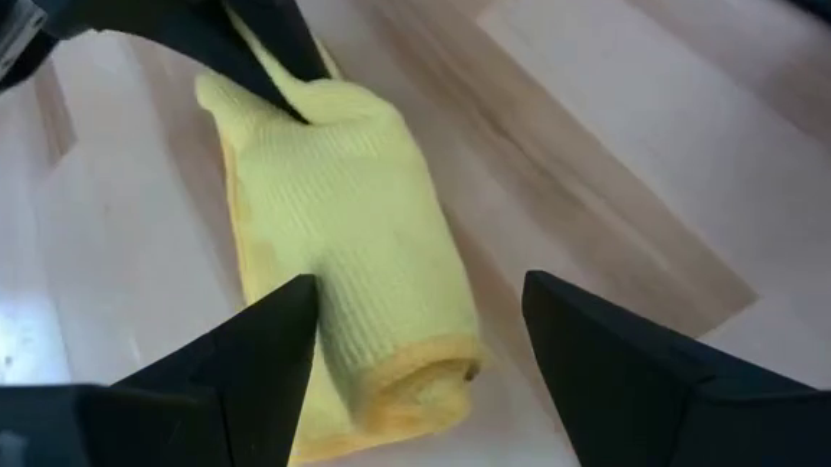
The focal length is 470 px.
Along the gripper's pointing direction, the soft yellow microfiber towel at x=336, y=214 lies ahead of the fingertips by 19 mm.
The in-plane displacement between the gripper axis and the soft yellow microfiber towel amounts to 20 mm left and 13 mm up.
